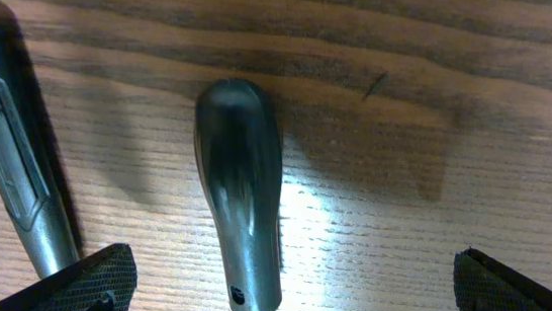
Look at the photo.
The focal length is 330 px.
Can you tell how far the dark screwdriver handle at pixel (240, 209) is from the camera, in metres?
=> ~0.094 metres.
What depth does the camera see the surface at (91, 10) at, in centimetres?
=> ~9.4 centimetres.
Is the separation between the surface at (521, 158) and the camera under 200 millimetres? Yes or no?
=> Yes.
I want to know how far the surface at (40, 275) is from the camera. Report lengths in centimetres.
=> ~11.6 centimetres.
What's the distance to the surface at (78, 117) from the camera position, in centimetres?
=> ~10.6 centimetres.
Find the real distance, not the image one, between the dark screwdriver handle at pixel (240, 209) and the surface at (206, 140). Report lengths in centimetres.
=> ~2.2 centimetres.
